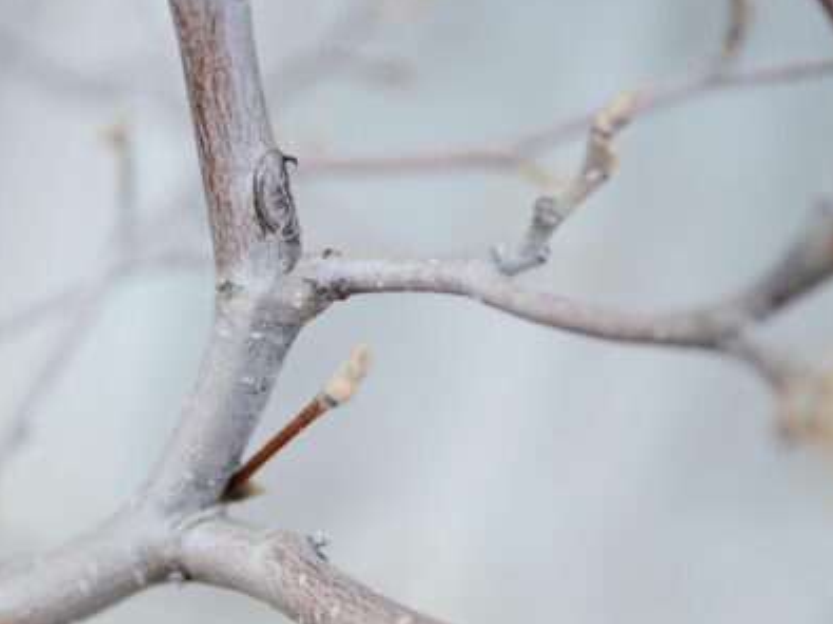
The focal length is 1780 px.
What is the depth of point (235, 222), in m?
0.321
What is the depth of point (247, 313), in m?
0.327
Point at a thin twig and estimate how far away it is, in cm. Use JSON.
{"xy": [574, 190], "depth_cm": 31.3}
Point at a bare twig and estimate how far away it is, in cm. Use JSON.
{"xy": [593, 317], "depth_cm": 33.0}
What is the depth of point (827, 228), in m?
0.345
